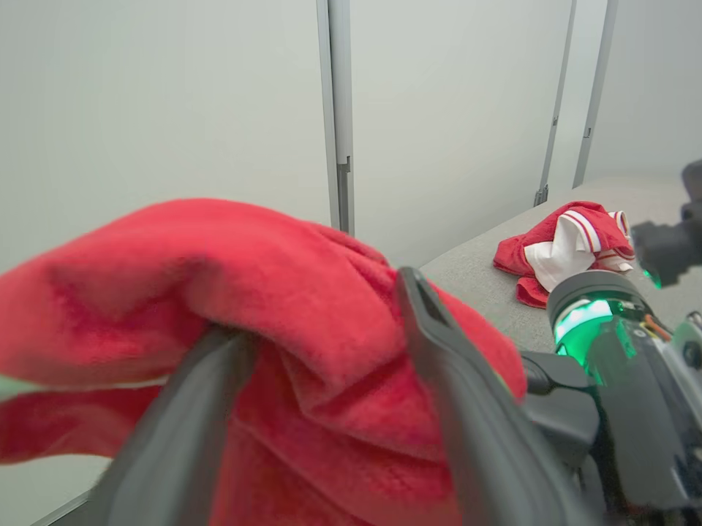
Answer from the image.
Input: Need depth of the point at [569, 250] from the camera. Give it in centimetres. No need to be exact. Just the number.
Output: 46
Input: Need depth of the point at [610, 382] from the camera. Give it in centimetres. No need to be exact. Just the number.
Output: 11
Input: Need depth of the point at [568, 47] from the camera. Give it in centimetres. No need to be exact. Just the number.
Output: 121
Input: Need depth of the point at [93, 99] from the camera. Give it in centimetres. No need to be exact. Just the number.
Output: 42
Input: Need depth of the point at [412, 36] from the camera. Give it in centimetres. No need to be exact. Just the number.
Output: 75
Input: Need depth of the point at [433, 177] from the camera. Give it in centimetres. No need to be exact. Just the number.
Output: 96
